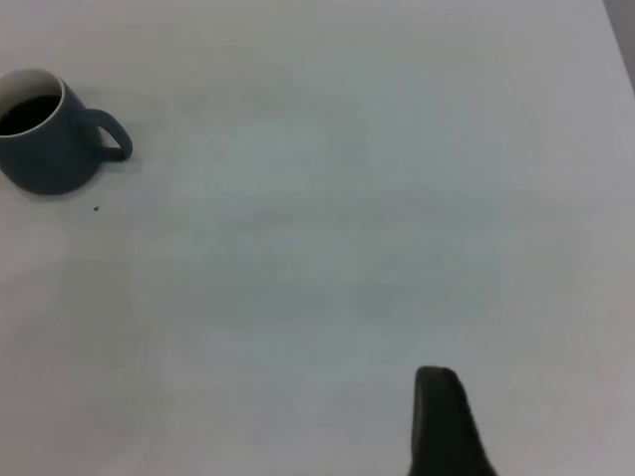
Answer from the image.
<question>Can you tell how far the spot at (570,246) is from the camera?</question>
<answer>474mm</answer>
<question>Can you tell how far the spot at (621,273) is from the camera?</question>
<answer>462mm</answer>
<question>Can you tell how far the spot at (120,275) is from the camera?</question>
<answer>475mm</answer>
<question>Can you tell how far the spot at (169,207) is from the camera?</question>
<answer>504mm</answer>
